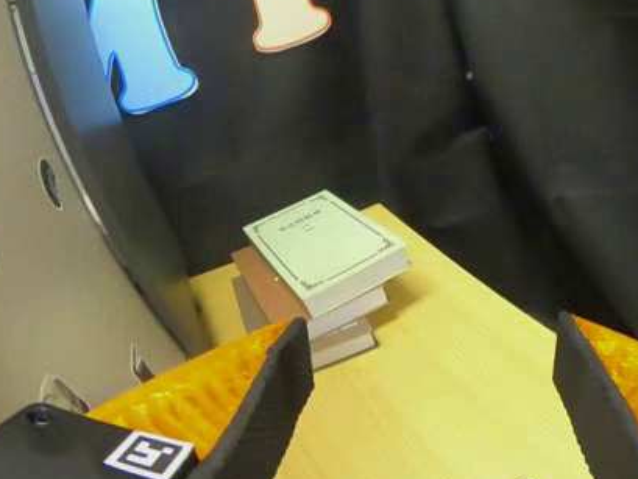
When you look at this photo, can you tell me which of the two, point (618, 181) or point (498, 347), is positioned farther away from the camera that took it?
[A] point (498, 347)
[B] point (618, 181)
[B]
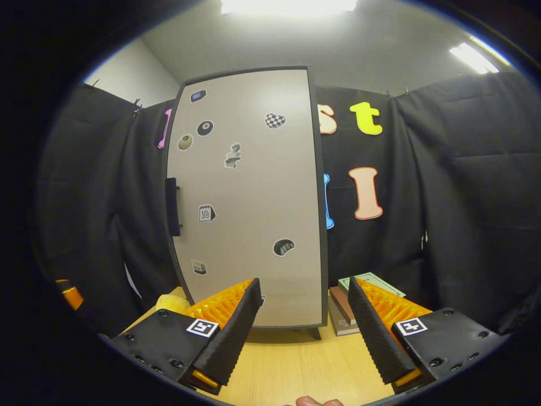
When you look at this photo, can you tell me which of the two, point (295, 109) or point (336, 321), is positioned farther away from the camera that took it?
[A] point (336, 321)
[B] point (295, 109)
[A]
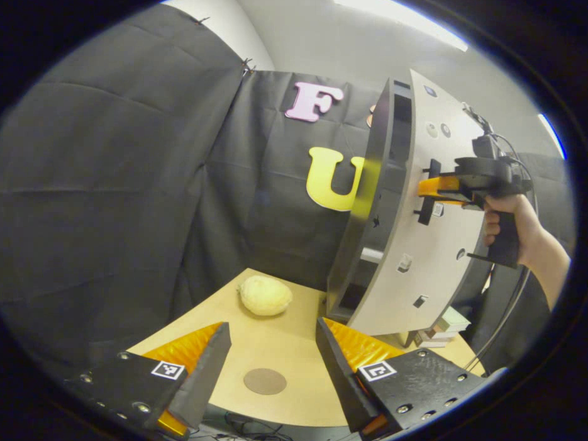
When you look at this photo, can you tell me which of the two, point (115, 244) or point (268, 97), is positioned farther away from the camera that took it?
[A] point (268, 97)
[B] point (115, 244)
[A]
